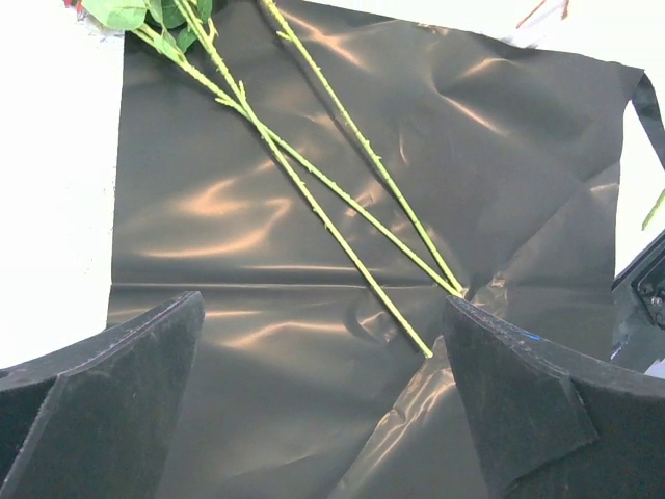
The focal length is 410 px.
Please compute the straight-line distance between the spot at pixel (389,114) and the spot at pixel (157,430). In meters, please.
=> Approx. 0.368 m.
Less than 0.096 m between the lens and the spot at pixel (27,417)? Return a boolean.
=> True
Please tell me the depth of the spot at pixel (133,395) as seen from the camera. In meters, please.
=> Approx. 0.098 m.
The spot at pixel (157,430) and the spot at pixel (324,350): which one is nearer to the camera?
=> The spot at pixel (157,430).
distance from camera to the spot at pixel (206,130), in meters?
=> Approx. 0.351 m.
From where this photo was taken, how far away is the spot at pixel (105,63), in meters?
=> Approx. 0.328 m.
